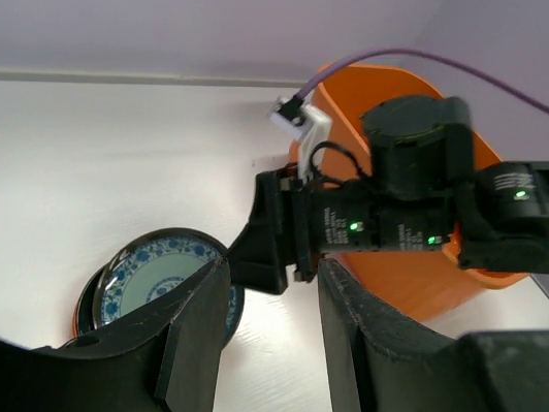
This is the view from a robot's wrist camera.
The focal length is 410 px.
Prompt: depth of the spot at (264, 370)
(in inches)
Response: Roughly 16.9 in.

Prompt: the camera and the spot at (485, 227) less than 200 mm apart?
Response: no

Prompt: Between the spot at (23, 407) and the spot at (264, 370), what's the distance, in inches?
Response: 16.5 in

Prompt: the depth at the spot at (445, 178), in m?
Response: It's about 0.268 m away.

